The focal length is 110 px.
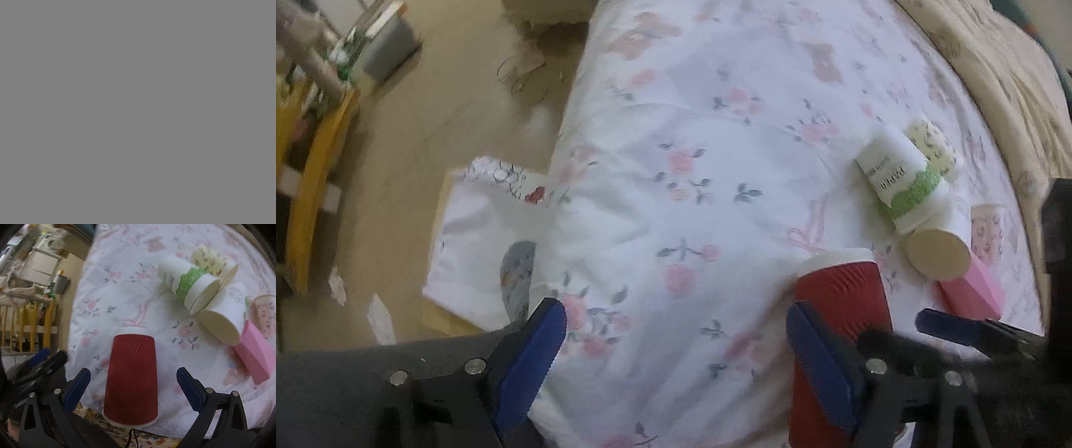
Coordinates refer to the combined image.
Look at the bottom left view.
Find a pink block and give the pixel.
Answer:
[257,355]

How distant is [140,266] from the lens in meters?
0.19

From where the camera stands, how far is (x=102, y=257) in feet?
0.69

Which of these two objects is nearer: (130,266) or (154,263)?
(154,263)

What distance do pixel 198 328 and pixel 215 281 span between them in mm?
84

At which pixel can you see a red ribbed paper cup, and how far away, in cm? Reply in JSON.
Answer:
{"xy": [132, 377], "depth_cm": 12.2}

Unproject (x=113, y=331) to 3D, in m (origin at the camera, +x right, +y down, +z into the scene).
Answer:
(-0.040, -0.014, 0.203)

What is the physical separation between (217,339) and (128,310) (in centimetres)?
17.0

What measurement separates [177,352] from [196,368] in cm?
4.4

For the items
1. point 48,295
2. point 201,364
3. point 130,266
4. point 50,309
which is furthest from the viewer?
point 48,295

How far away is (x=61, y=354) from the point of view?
116 millimetres

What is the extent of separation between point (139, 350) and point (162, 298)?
104 mm

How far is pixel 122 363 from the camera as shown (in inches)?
5.08

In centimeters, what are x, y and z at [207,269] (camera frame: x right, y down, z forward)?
(11.1, -10.5, 10.5)

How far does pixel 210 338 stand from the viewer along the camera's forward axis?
0.14 metres

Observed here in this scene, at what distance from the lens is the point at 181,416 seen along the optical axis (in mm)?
138

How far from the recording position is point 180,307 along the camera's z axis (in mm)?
162

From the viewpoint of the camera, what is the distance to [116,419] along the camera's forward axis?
4.22 inches

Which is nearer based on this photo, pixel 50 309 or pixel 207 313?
pixel 207 313
